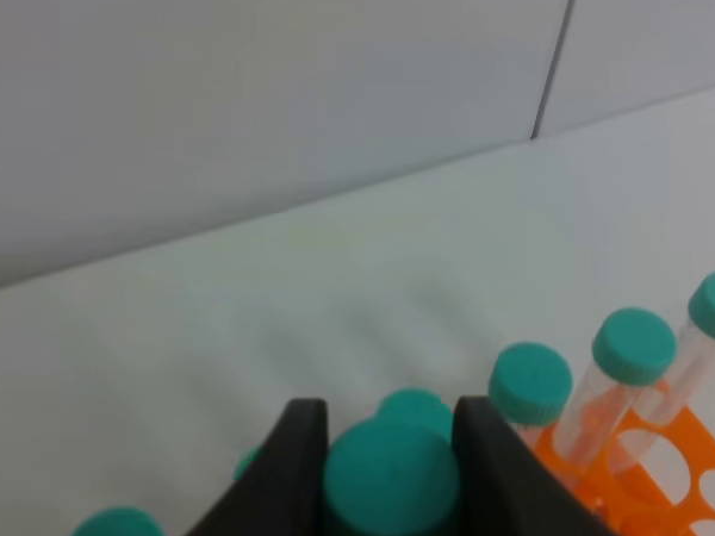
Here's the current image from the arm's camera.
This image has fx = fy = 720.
<question>Is a test tube in the frame?</question>
<answer>Yep</answer>
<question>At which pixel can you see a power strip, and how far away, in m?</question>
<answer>Not in this picture</answer>
